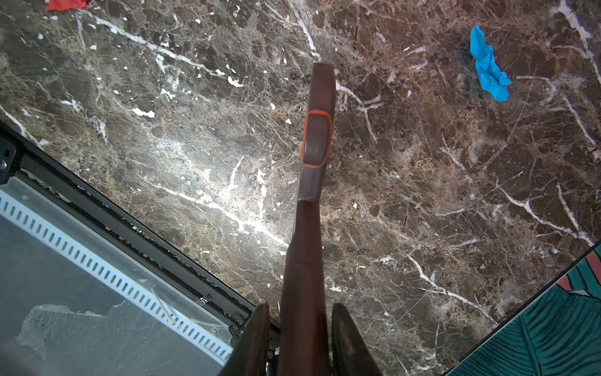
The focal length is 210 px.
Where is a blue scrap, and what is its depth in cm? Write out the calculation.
Location: (495, 80)
Endpoints: (470, 37), (506, 101)
Size in the image = sqrt((506 - 470)**2 + (101 - 37)**2) = 73 px
True size ~ 8.5 cm
Distance from the camera = focal length * true size / size in the image = 210 * 8.5 / 73 = 24.5 cm
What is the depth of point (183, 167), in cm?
30.9
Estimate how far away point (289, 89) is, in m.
0.282
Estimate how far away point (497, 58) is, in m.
0.267
